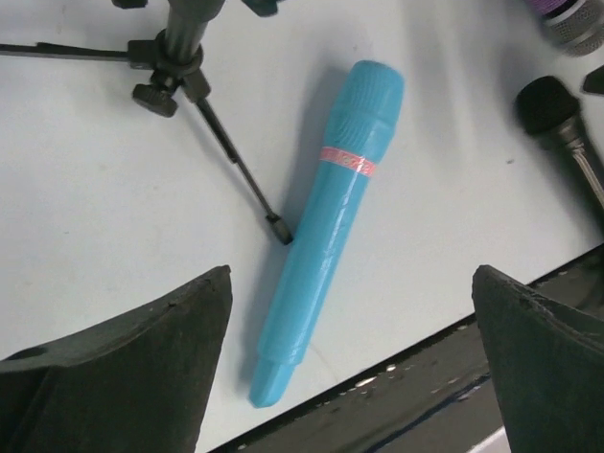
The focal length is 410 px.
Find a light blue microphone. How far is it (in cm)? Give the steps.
Position in the image: (360, 131)
Edge pixels: (275, 402), (381, 63)
Apparent size = √((381 − 275)² + (402 − 63)²) = 355 px
True size ≈ 22.8 cm
Distance from the camera = focal length × true size / apparent size = 410 × 22.8 / 355 = 26.3 cm
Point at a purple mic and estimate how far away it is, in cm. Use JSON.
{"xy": [574, 14], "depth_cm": 33.6}
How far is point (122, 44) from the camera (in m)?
0.228
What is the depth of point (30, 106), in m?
0.212
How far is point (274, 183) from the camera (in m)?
0.275
